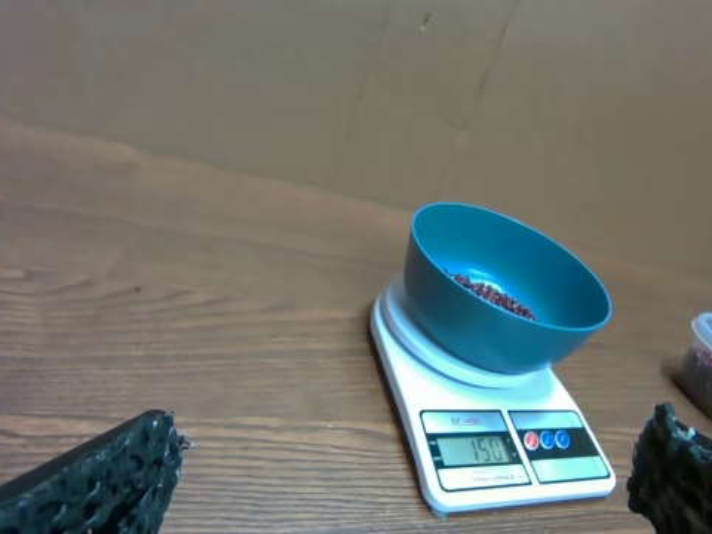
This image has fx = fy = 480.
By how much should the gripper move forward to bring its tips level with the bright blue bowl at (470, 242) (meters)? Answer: 0.341 m
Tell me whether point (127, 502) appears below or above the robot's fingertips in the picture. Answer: below
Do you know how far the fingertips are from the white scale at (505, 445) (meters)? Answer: 0.252 m
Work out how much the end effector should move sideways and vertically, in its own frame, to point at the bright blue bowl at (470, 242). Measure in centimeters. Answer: right: 5.0 cm / down: 10.3 cm
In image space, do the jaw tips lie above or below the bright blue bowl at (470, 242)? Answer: below
